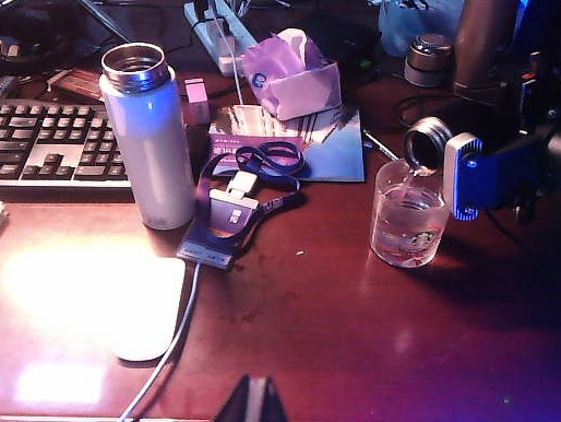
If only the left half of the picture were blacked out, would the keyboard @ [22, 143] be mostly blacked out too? Yes.
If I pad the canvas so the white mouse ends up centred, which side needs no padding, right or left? Right.
